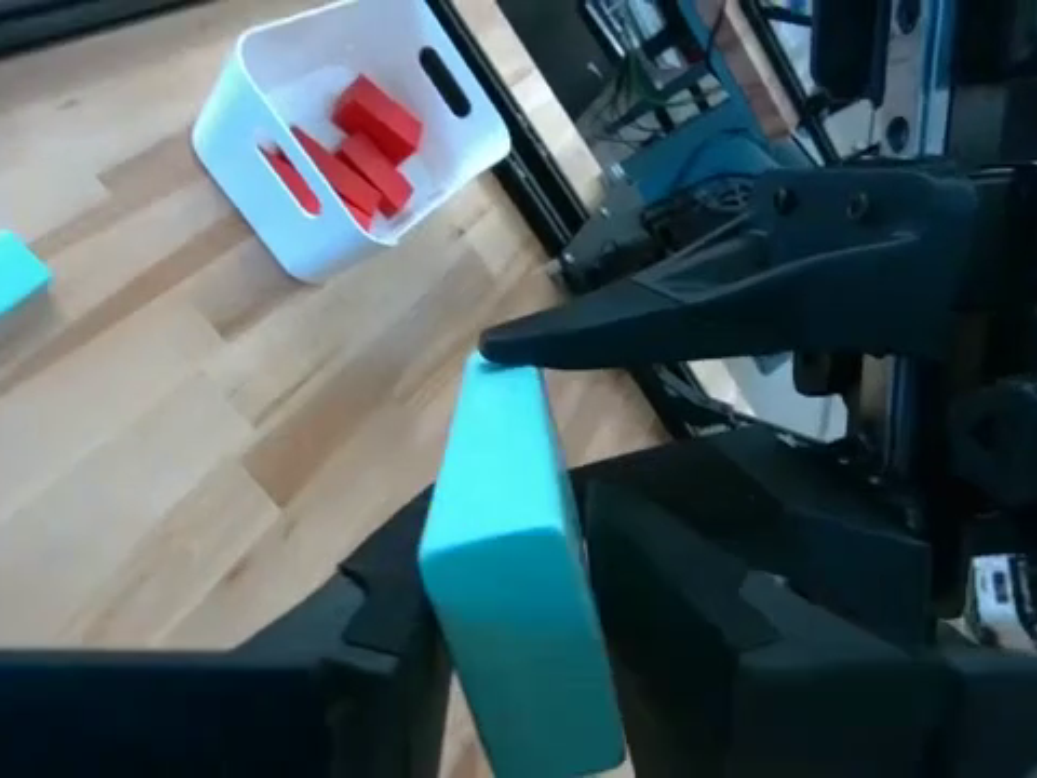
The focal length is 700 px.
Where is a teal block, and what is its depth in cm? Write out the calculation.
Pixel: (502, 573)
Endpoints: (423, 587), (582, 553)
Size in the image = √((582 - 423)² + (587 - 553)²) = 163 px
Actual size ≈ 1.7 cm
Depth = focal length · actual size / size in the image = 700 · 1.7 / 163 = 7.3 cm
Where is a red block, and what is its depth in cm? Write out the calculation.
Pixel: (368, 115)
Endpoints: (342, 93), (413, 150)
Size in the image = √((413 - 342)² + (150 - 93)²) = 91 px
Actual size ≈ 6.3 cm
Depth = focal length · actual size / size in the image = 700 · 6.3 / 91 = 48.5 cm
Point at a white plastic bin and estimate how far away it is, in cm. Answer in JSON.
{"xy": [301, 55], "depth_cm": 45.2}
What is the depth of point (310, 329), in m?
0.452
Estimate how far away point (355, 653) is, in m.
0.058
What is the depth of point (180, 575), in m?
0.353
